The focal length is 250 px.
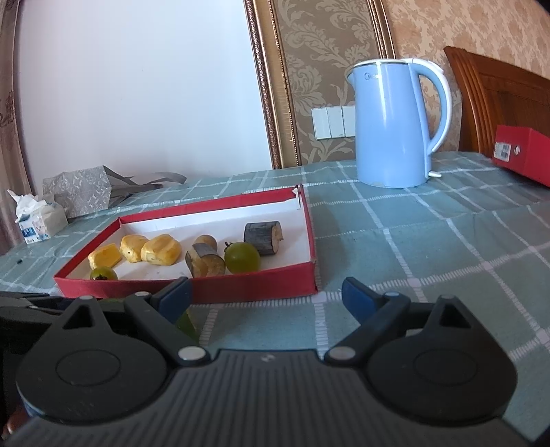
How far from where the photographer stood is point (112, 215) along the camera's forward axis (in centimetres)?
54.1

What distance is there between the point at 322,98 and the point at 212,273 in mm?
609

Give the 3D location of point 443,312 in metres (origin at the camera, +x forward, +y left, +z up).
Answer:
(0.069, -0.062, -0.033)

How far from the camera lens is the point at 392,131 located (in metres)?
0.39

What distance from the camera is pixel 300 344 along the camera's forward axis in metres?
0.17

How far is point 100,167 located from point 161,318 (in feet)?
2.12

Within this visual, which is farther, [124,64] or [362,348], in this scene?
[124,64]

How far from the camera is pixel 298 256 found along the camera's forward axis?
0.881 ft

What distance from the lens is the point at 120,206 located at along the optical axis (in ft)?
1.96

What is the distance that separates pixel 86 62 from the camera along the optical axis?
70.8 centimetres

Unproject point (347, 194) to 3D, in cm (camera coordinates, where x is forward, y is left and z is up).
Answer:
(42.3, -13.8, 3.9)

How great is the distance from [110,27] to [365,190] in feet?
3.54

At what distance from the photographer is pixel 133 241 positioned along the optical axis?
312 millimetres

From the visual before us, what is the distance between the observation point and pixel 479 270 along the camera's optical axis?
18.2 cm

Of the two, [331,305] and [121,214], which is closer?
[331,305]

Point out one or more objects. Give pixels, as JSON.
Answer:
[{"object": "tissue pack", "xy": [38, 220]}]

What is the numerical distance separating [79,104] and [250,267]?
1.07 m

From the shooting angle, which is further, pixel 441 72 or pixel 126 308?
pixel 441 72
